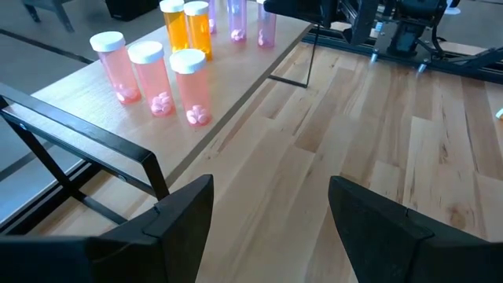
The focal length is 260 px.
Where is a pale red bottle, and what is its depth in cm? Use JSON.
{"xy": [187, 59], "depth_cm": 18.7}
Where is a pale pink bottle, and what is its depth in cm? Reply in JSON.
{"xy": [107, 42], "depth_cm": 21.0}
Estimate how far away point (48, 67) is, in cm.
212.0
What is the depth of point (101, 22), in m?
2.813
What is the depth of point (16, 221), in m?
0.303
